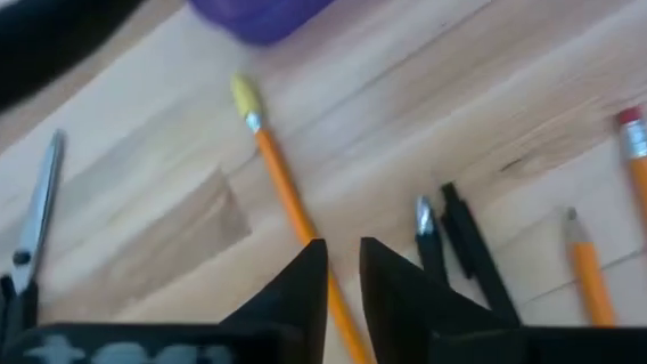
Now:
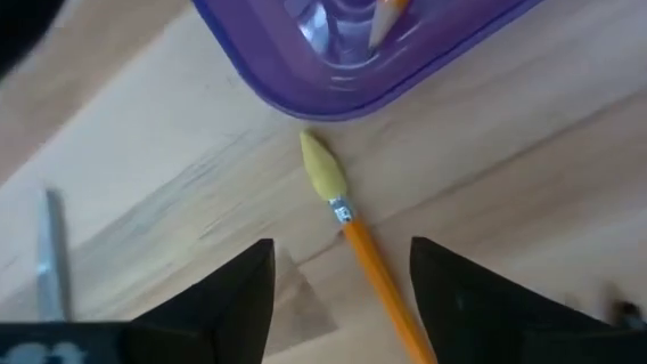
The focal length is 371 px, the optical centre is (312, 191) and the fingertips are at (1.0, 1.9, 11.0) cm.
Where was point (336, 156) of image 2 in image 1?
[257, 92]
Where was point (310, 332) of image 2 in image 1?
[231, 239]
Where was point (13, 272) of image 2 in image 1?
[10, 208]
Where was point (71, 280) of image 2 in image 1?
[54, 211]
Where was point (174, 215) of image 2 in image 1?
[148, 145]
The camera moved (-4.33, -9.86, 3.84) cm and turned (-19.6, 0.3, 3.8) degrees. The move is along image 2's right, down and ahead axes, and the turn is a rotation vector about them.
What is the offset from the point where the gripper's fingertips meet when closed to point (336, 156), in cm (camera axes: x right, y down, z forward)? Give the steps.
Match in image 1: (257, 92)
Lens distortion: small
With the camera's turn undone = (257, 92) rotated by (19.6, -0.3, -3.8) degrees = (233, -59)
Shift in y = -59 - 156 = -215 px
Pixels from centre = -59 - 191 = -250 px
Depth = (focal length · move down - pixels from centre · move ahead) / shift = (371 · (-9.86) - (-250) · 3.84) / (-215) = (-3658.06 - (-960)) / (-215) = -2698.06 / (-215) = 12.5 cm
Right of the camera = (x - centre x) · depth / focal length = (336 - 312) · 12.5 / 371 = 0.8 cm
Down from the camera = (y - centre y) · depth / focal length = (156 - 191) · 12.5 / 371 = -1.2 cm
Offset = (right, down, depth) - fingertips = (0.8, -1.2, 12.5) - (1.0, 1.9, 11.0) = (-0.2, -3.1, 1.5) cm
Is that point where the fingertips would close? no
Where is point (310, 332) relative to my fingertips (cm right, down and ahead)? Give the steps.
Match in image 1: (231, 239)
Lens distortion: small
With the camera's turn undone = (231, 239) rotated by (19.6, -0.3, -3.8) degrees = (227, 116)
Shift in y = 116 - 332 = -216 px
Pixels from centre = 116 - 191 = -75 px
Depth = (focal length · move down - pixels from centre · move ahead) / shift = (371 · (-9.86) - (-75) · 3.84) / (-216) = (-3658.06 - (-288)) / (-216) = -3370.06 / (-216) = 15.6 cm
Right of the camera = (x - centre x) · depth / focal length = (310 - 312) · 15.6 / 371 = -0.1 cm
Down from the camera = (y - centre y) · depth / focal length = (332 - 191) · 15.6 / 371 = 5.9 cm
Offset = (right, down, depth) - fingertips = (-0.1, 5.9, 15.6) - (1.0, 1.9, 11.0) = (-1.1, 4.0, 4.6) cm
Is that point where the fingertips would close? no
